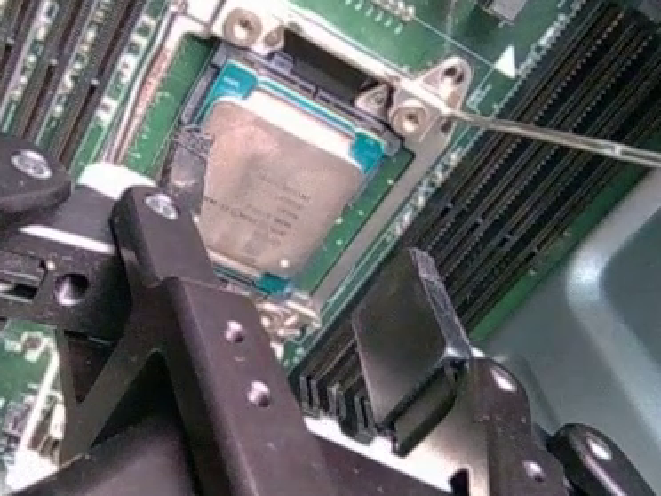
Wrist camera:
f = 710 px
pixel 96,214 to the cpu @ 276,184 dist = 2.9 inches.
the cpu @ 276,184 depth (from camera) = 6.9 inches.
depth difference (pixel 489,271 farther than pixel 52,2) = 2.2 inches.
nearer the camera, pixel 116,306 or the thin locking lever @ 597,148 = Pixel 116,306.
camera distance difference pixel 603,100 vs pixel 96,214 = 3.0 inches.
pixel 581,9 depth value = 6.7 inches.
